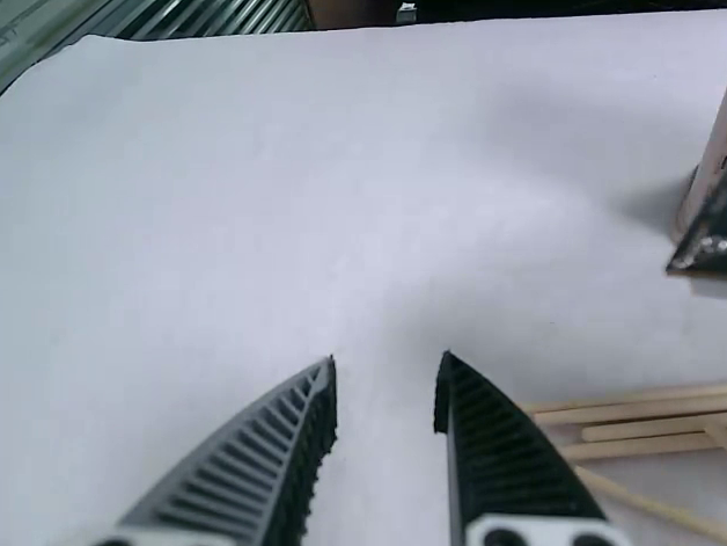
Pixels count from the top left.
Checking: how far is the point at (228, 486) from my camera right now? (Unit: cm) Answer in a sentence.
The camera is separated from the point at (228, 486) by 8.8 centimetres.

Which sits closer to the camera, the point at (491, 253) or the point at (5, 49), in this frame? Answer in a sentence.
Checking the point at (491, 253) against the point at (5, 49), the one with less depth is the point at (491, 253).

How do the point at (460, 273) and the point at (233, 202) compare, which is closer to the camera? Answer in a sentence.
Between the point at (460, 273) and the point at (233, 202), the one more in the foreground is the point at (460, 273).

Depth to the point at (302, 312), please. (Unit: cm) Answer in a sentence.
The camera is separated from the point at (302, 312) by 26.3 centimetres.

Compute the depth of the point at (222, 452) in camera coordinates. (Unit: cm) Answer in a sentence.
The photo places the point at (222, 452) at a depth of 9.7 centimetres.

